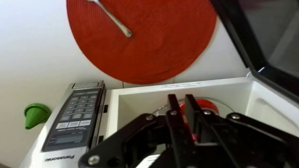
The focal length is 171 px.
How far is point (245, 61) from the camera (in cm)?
51.7
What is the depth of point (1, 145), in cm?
55.3
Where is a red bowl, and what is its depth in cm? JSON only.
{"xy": [208, 105], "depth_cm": 45.3}
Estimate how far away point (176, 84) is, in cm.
49.8
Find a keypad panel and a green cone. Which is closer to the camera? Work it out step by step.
Keypad panel: at (78, 112), depth ≈ 34.1 cm
Green cone: at (36, 115), depth ≈ 48.5 cm
Comparison: 34.1 < 48.5
Closer to the camera: keypad panel
